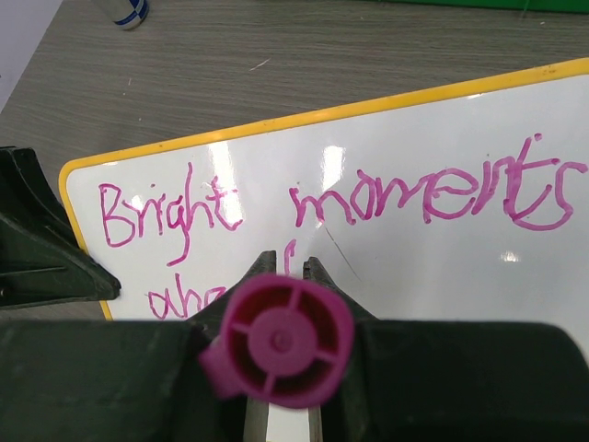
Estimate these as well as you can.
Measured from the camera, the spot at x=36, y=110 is 0.50 meters away.
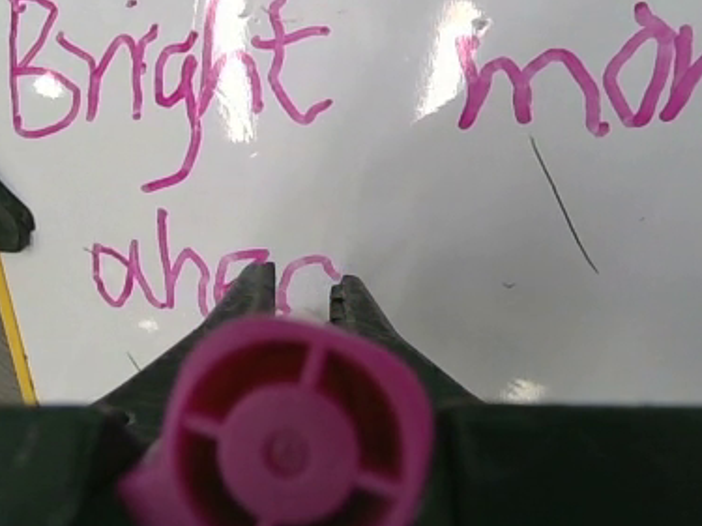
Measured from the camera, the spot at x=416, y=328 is 0.18 meters away.
